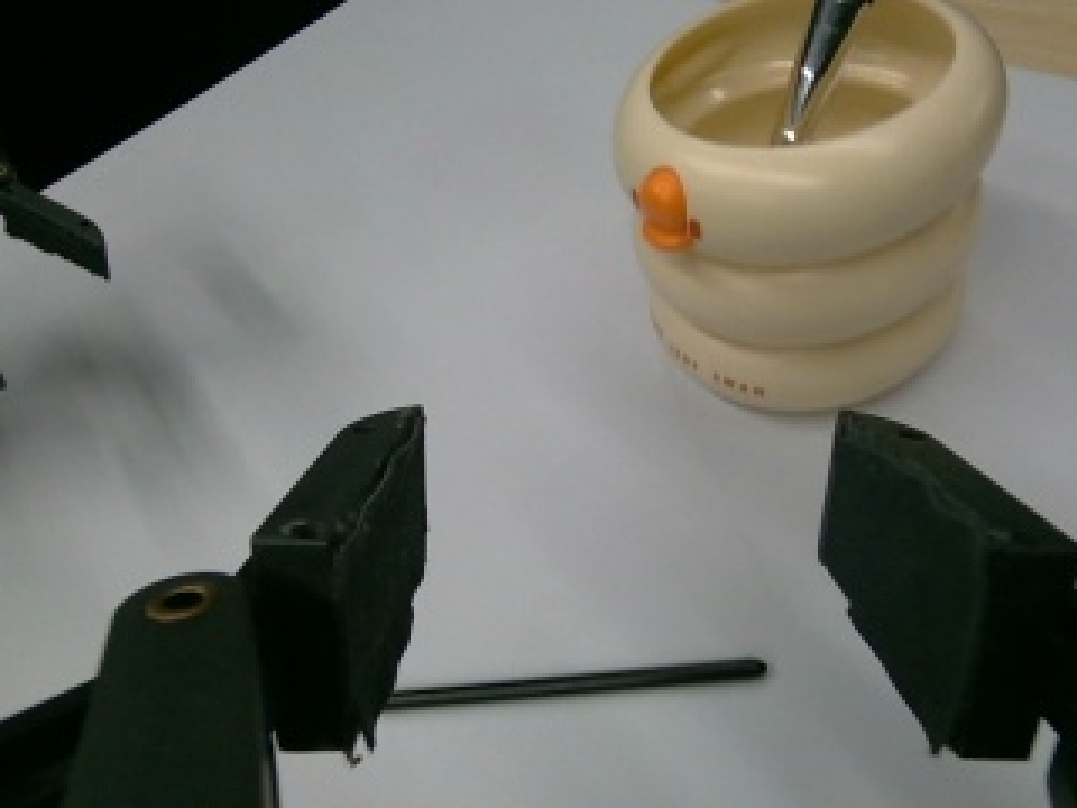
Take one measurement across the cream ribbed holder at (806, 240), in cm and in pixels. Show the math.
Actual size ~ 9.4 cm
Edge pixels: (634, 205), (977, 205)
Size in pixels = 977 - 634 = 343 px
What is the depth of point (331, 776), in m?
0.21
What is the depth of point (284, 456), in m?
0.30
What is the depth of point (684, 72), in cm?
22.8
